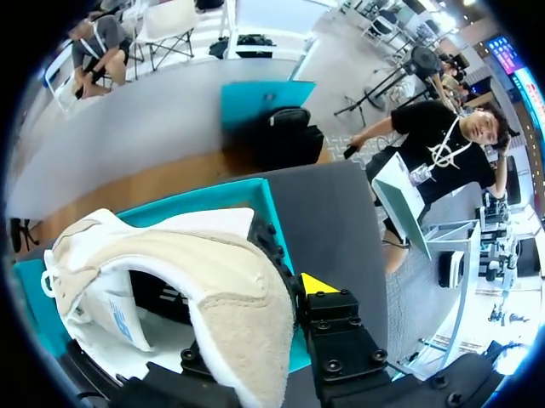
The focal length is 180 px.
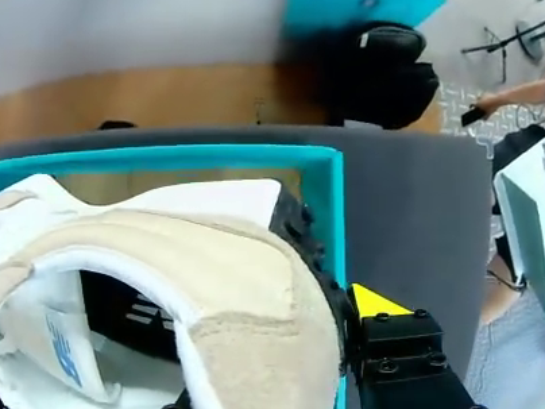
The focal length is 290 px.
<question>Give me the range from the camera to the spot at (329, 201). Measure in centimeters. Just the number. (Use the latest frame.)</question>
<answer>21.5</answer>
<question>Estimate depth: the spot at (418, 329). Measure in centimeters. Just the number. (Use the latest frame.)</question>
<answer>7.5</answer>
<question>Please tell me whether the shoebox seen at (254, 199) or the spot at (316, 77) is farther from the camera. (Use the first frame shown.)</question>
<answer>spot at (316, 77)</answer>
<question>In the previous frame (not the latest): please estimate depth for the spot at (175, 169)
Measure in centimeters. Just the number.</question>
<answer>97.1</answer>
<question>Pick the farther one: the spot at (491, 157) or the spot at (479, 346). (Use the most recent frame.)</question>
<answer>spot at (479, 346)</answer>
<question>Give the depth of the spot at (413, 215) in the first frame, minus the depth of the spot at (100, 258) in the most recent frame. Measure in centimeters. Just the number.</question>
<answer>41.0</answer>
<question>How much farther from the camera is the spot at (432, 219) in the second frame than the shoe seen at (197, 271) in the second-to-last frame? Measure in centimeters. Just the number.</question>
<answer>30.3</answer>
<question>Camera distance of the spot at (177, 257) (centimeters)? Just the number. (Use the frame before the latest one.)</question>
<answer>6.3</answer>
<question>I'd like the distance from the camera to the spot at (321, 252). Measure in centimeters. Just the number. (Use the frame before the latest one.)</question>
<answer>38.8</answer>
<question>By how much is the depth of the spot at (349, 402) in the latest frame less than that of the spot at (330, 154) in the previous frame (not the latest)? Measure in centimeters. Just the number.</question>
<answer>100.3</answer>
